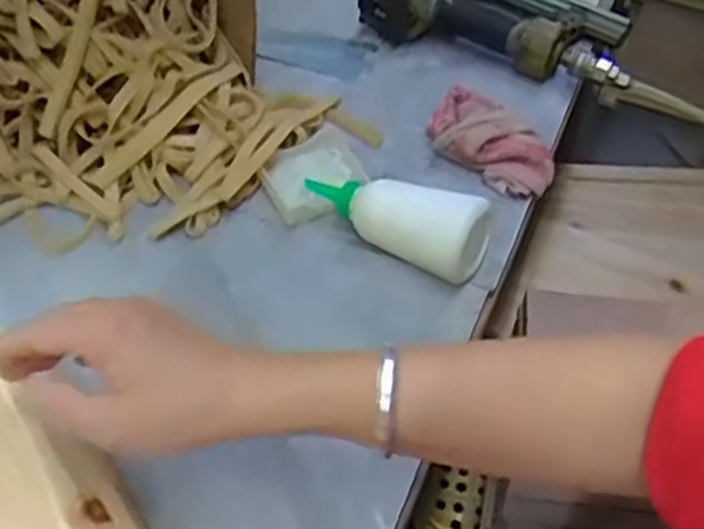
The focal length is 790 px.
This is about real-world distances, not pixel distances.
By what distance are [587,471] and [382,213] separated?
26.7 centimetres

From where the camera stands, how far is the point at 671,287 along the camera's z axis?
3.301ft

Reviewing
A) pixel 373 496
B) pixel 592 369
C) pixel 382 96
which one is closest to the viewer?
pixel 592 369

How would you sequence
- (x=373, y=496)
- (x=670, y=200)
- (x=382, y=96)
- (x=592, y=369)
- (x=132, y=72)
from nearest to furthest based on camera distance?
(x=592, y=369)
(x=373, y=496)
(x=132, y=72)
(x=382, y=96)
(x=670, y=200)

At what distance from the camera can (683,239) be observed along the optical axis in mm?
1067

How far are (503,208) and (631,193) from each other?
585 millimetres

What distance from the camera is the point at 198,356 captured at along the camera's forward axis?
0.400 meters

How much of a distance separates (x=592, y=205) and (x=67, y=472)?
85.6 centimetres

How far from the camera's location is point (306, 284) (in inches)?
22.94

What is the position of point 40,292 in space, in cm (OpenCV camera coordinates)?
(-23.3, 2.1, 62.1)

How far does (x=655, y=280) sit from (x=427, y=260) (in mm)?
559

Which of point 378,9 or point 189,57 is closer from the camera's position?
point 189,57

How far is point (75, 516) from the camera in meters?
0.434

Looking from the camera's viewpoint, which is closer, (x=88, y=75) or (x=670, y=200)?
(x=88, y=75)

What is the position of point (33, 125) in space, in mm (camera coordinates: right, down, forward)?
(-250, -109, 654)

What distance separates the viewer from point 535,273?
97.8 centimetres

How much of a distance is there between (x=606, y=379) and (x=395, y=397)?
106 mm

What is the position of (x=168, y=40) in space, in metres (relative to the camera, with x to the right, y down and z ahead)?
(-0.147, -0.181, 0.660)

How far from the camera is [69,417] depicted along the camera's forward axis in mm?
400

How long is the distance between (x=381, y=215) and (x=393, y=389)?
0.213m

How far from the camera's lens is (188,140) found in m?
0.646

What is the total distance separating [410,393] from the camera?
40.1 cm

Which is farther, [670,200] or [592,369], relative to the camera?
[670,200]
